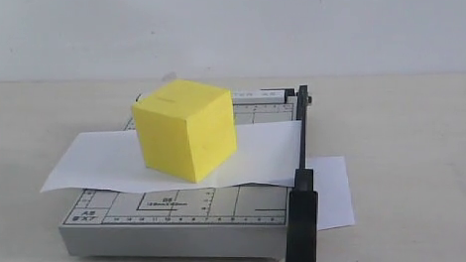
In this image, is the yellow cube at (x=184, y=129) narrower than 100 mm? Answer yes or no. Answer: yes
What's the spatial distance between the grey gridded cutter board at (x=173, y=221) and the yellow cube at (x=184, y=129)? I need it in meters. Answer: 0.072 m
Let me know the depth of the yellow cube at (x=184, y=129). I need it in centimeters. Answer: 37.9 cm
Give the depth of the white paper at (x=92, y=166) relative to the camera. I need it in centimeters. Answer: 43.8 cm
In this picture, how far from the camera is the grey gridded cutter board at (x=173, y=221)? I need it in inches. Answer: 14.5 in
